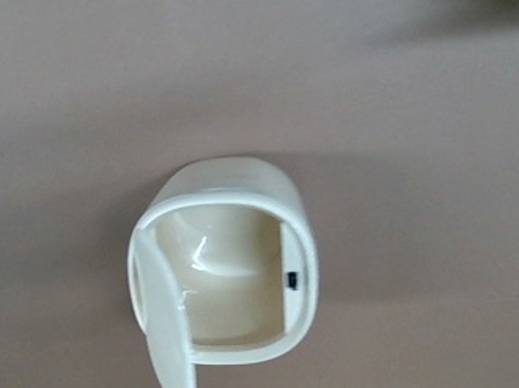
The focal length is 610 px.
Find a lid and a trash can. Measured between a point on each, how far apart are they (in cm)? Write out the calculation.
Lid: pixel (165, 327), depth ≈ 42.4 cm
Trash can: pixel (230, 263), depth ≈ 56.7 cm
Difference in the image plane ≈ 6.3 cm
Depth difference = 56.7 − 42.4 = 14.3 cm
Straight-line distance = √(difference in the image plane² + depth difference²) = √(6.3² + 14.3²) = 15.6 cm
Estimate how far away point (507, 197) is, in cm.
52.3
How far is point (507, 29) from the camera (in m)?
0.475
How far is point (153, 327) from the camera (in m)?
0.432
